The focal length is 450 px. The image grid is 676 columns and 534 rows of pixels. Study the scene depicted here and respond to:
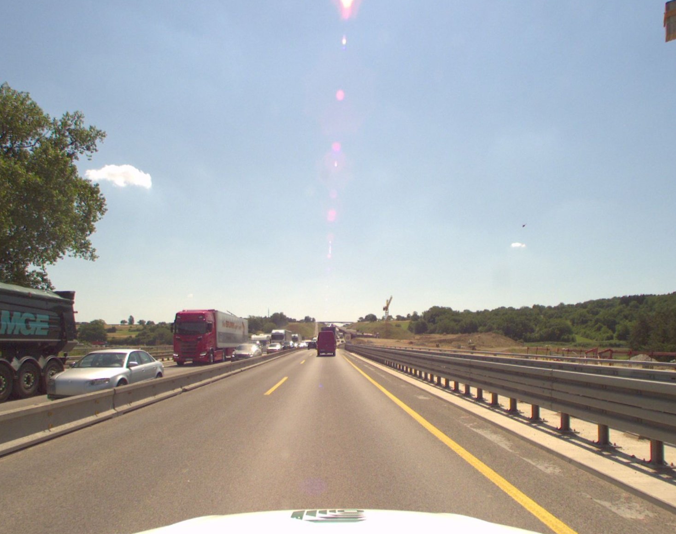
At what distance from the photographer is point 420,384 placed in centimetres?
1504

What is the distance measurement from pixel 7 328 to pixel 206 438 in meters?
8.76

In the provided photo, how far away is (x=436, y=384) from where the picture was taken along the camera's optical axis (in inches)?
583

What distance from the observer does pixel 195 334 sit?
30.5 metres

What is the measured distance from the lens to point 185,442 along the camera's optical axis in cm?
658

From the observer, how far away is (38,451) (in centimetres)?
599

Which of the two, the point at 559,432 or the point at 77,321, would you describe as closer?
the point at 559,432

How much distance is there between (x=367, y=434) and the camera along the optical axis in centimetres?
712

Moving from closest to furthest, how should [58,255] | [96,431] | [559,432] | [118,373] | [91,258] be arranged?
[559,432] < [96,431] < [118,373] < [58,255] < [91,258]

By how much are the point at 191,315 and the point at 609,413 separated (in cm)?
2899

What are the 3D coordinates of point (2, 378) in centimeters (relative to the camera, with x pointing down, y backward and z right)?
(300, -1157, -918)

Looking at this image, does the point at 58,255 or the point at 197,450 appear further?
the point at 58,255

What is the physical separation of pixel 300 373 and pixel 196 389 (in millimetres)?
7786

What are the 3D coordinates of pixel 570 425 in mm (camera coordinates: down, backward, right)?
(2659, -7417, 3955)

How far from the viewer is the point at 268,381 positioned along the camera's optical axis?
57.3 feet

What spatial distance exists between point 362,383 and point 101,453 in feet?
37.3

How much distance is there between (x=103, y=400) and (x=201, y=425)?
2.35 m

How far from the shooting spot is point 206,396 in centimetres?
1266

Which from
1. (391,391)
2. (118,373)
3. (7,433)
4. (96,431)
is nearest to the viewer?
(7,433)

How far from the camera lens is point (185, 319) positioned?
30.9 meters

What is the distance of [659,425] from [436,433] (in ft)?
10.5

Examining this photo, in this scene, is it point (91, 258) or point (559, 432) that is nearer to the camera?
point (559, 432)

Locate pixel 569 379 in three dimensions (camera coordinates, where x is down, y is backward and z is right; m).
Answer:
(1.69, -6.68, 3.48)
